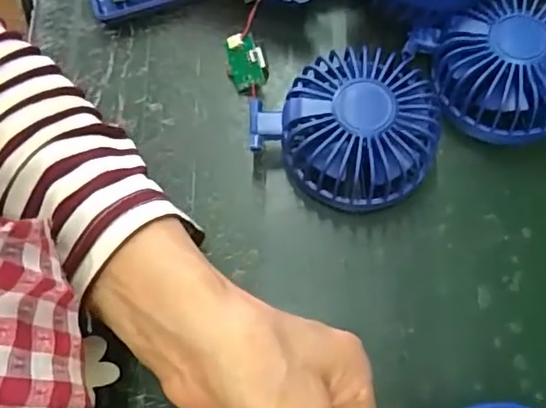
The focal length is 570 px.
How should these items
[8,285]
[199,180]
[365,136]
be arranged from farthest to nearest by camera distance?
[199,180] > [365,136] > [8,285]

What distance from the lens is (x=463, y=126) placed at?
0.327 meters

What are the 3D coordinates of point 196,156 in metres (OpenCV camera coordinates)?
(-0.045, -0.028, 0.341)

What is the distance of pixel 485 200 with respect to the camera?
0.325 metres

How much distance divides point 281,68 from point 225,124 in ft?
0.177

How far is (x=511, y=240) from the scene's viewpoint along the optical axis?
0.317m

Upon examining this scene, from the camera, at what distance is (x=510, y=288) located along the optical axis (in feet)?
1.008

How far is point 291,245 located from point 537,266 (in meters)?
0.139

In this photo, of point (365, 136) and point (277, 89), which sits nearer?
point (365, 136)

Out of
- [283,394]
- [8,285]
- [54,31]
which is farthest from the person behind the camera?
[54,31]

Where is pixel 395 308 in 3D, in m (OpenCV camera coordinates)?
(0.067, 0.057, 0.311)

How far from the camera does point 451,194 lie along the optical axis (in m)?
0.327

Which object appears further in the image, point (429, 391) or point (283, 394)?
point (429, 391)

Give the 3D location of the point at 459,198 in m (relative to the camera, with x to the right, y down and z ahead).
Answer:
(0.109, -0.003, 0.326)

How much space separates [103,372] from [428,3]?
25.3 cm

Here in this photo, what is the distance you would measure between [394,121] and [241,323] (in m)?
0.134

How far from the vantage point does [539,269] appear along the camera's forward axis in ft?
1.019

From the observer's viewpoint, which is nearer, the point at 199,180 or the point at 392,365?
the point at 392,365

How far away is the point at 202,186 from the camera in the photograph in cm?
33.7

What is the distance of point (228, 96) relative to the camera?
0.352 meters

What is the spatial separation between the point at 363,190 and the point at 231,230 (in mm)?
79

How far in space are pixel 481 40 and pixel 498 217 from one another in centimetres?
10.1

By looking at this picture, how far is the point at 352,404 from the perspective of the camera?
248 millimetres
